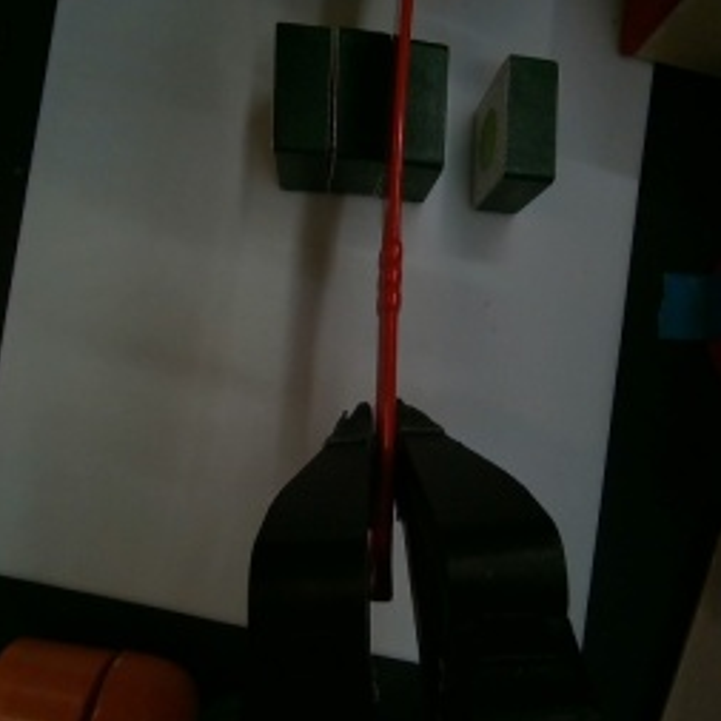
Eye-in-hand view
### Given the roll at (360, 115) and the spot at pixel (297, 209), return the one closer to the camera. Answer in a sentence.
Between the roll at (360, 115) and the spot at pixel (297, 209), the one closer to the camera is the roll at (360, 115).

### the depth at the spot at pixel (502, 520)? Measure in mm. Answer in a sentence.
In camera coordinates, the spot at pixel (502, 520) has a depth of 75 mm.

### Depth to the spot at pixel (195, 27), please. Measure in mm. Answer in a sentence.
Measured from the camera, the spot at pixel (195, 27) is 212 mm away.

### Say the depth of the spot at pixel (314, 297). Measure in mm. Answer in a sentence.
The distance from the camera to the spot at pixel (314, 297) is 211 mm.

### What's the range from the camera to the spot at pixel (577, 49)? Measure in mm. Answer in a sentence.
The spot at pixel (577, 49) is at a depth of 230 mm.

